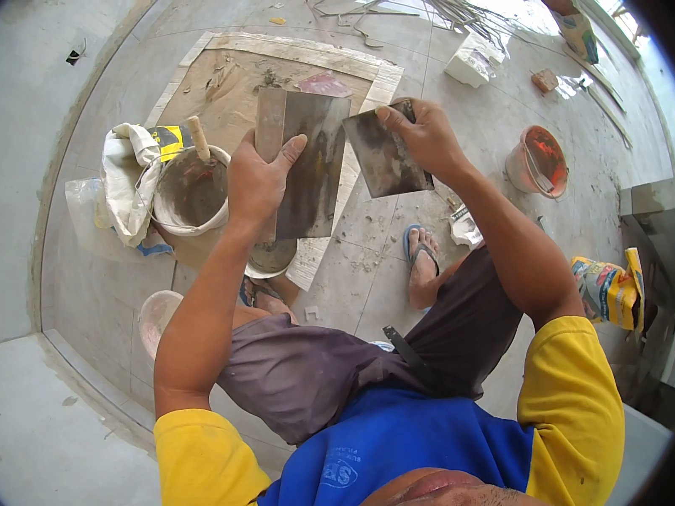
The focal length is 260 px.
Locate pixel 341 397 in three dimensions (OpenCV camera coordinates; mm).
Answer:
(11, 259, 416)

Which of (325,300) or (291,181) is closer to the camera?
(291,181)

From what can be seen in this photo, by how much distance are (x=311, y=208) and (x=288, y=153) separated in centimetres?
9.0

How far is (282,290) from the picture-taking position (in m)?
0.742

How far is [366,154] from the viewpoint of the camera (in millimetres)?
317

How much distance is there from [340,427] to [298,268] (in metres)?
0.457

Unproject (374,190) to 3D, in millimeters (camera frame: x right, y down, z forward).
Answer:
(52, -85, 349)

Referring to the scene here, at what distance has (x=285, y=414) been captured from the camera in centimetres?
34.7

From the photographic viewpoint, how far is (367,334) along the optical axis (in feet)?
2.446

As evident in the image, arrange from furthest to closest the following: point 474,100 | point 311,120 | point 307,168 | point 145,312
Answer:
point 474,100 > point 145,312 > point 307,168 > point 311,120

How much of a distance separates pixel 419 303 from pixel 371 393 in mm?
359

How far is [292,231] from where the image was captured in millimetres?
356

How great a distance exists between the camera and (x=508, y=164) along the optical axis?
2.370 feet

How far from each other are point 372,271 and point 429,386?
402 mm

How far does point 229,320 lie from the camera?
0.906ft

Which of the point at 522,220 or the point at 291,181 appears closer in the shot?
the point at 522,220

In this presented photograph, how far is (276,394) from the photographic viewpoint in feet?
1.117

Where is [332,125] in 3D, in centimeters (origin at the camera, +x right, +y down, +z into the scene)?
(-0.3, -15.9, 29.6)

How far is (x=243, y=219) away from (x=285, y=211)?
8.4cm

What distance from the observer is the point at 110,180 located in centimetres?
42.0

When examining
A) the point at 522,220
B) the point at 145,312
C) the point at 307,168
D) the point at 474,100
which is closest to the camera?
the point at 522,220

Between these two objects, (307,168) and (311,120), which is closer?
(311,120)

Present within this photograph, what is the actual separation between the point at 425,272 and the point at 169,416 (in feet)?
2.150
